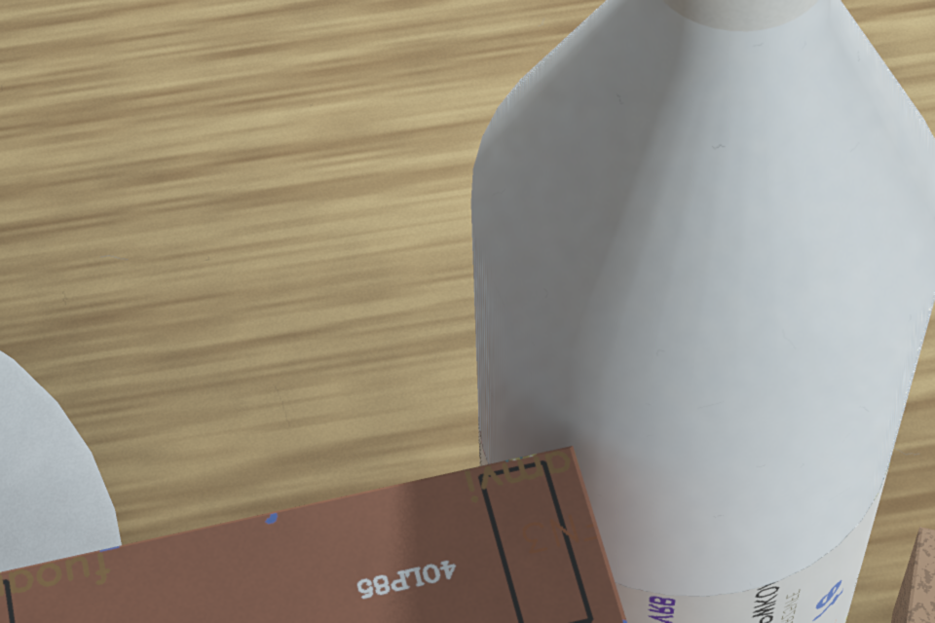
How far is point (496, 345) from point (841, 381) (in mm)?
66

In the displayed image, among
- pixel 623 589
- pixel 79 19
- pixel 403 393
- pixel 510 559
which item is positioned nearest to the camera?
pixel 510 559

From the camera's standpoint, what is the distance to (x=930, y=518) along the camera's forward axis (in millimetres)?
630

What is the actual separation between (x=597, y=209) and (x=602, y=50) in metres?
0.03

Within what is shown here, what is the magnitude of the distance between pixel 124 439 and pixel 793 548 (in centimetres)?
26.8

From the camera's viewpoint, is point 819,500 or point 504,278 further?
point 819,500

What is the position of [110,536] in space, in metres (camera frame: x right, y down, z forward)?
(-0.098, 0.062, 0.611)

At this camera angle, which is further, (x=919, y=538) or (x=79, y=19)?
(x=79, y=19)

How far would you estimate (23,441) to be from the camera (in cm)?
63.2

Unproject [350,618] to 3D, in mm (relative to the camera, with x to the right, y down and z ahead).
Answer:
(-20, 53, 386)

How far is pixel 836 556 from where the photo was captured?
45.8 cm

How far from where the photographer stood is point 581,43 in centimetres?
38.1

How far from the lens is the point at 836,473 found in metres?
0.42

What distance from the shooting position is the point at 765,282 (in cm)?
37.3

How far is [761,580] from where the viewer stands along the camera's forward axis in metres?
0.45

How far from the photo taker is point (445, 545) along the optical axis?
0.39 metres

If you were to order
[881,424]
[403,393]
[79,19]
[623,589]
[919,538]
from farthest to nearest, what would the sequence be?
[79,19] > [403,393] > [919,538] > [623,589] > [881,424]

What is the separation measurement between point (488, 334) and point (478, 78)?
0.31m

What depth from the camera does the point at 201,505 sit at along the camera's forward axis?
0.64 m

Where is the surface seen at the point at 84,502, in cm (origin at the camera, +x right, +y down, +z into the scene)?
(-10.7, 5.3, 61.9)

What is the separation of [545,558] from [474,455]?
0.25 meters

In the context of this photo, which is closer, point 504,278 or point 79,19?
point 504,278

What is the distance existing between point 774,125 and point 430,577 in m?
0.10
